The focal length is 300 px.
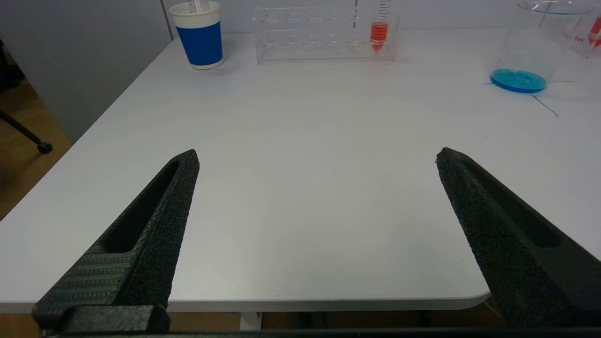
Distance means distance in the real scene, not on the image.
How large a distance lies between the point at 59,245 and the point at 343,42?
0.49 metres

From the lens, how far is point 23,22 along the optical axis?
0.71 meters

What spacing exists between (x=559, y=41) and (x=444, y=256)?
1.146ft

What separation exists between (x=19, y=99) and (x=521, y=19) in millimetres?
2780

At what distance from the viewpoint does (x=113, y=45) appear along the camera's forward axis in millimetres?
729

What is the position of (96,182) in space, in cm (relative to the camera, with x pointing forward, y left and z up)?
(31.2, 20.9, -1.6)

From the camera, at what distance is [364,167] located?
313 millimetres

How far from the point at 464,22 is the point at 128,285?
781 mm

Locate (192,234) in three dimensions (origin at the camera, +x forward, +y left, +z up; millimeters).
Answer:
(256, 89, -57)

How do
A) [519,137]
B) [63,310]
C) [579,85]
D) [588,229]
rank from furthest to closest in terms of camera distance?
[579,85] > [519,137] > [588,229] > [63,310]

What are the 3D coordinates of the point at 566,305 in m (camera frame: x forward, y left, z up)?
(0.061, -0.055, -0.028)

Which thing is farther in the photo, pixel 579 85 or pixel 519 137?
pixel 579 85

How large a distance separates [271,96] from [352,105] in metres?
0.12

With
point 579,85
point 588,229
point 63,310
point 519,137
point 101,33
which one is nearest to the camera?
point 63,310

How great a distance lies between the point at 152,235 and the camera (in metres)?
0.08

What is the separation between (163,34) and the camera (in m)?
0.69

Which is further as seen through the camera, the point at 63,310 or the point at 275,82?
the point at 275,82

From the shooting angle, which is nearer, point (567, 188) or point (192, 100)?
point (567, 188)

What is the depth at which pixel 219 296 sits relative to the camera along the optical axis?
213mm

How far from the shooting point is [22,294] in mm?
222

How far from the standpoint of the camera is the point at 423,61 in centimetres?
51.8

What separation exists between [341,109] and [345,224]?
19.1cm

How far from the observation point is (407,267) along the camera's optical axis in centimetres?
22.5
